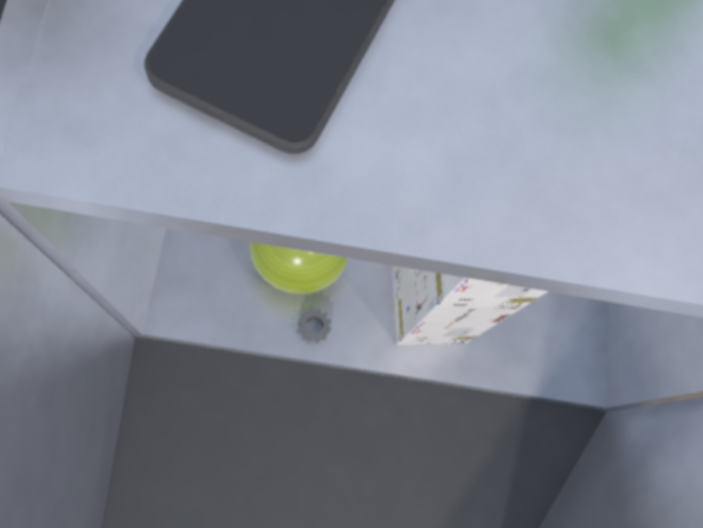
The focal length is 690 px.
[request] What's the distance from my viewpoint to pixel <85, 28>? Report lengths in centimeters. Answer in JSON.
[reply] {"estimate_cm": 28.0}
[request] What's farther from the viewpoint: the gear at <318, 318> or pixel <91, 202>? Answer in JSON.
[reply] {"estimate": "gear at <318, 318>"}
[request] Where along the depth axis is pixel <483, 298>, counting from the camera? Report lengths in centimeters. Answer in JSON.
[reply] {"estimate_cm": 41.6}
[request] What distance separates pixel <602, 336> from the camera? Report lengths in centimeters. Answer in JSON.
[reply] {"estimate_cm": 58.9}
[request] Length of the straight line joining pixel <568, 403> and the gear at <318, 318>? Report lengths in centimeters. Answer in JSON.
[reply] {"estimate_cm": 22.4}
[request] In terms of distance from the camera, does pixel <632, 88> exceed pixel <568, 403>? Answer in JSON.
[reply] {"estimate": false}
[request] Checking: how far is pixel <560, 343> from my camera right now? Report lengths in centimeters. Answer in JSON.
[reply] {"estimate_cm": 58.3}
[request] Pixel <91, 202> from pixel <602, 336>, distance? Report lengths in centimeters. Answer in JSON.
[reply] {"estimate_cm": 46.2}
